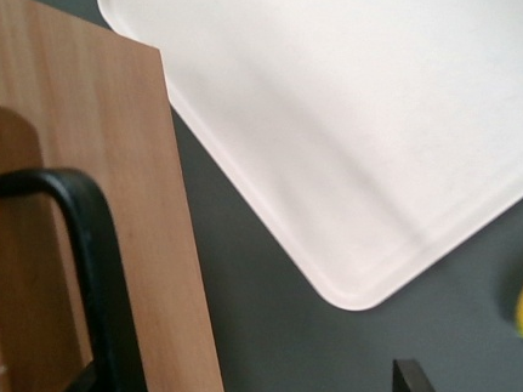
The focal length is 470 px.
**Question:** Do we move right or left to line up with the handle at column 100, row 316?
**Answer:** Left

